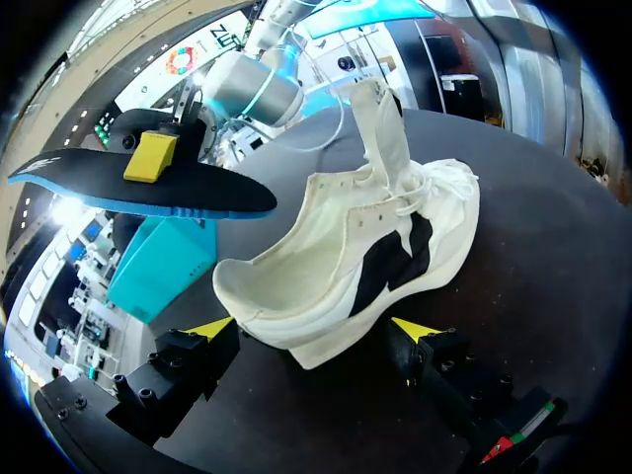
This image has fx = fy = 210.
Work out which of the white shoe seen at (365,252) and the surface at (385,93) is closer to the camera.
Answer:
I'd say the surface at (385,93).
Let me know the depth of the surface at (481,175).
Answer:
The surface at (481,175) sits about 8.8 in away.
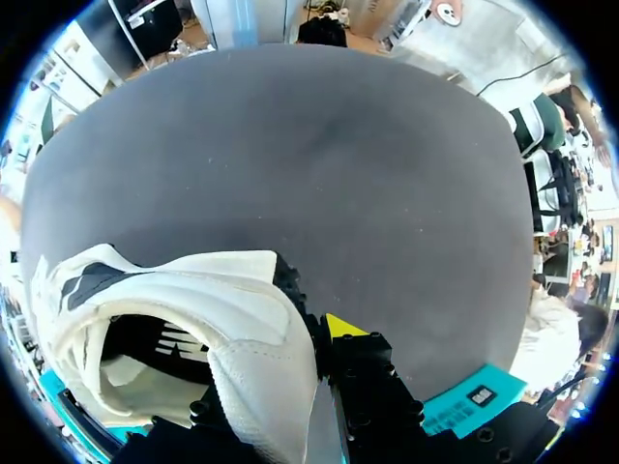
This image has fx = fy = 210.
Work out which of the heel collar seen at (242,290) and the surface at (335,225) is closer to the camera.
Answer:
I'd say the heel collar seen at (242,290).
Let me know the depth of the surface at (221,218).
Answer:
The surface at (221,218) sits about 8.3 in away.
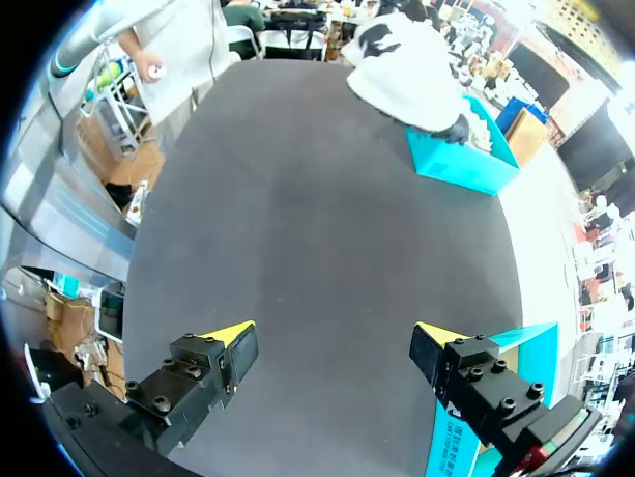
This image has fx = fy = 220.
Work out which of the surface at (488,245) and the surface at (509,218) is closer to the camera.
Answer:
I'd say the surface at (488,245).
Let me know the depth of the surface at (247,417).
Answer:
The surface at (247,417) sits about 10.5 in away.
